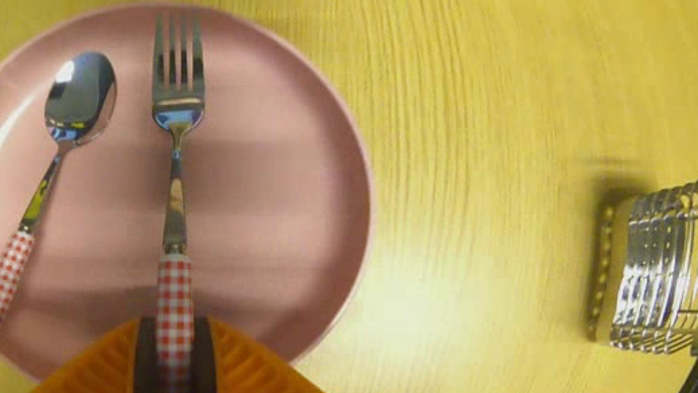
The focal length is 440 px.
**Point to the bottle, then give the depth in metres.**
I can't tell, because I don't see any bottle.

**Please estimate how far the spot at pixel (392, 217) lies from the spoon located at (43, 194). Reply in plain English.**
The direct distance between the spot at pixel (392, 217) and the spoon located at (43, 194) works out to 0.168m.

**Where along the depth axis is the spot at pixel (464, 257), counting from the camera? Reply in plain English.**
The spot at pixel (464, 257) lies at roughly 0.221m from the camera.

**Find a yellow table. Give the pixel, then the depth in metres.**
(492, 57), 0.243m

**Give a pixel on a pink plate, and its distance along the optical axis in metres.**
(305, 194), 0.201m

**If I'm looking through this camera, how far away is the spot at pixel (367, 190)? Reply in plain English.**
The distance between the camera and the spot at pixel (367, 190) comes out to 0.191m.

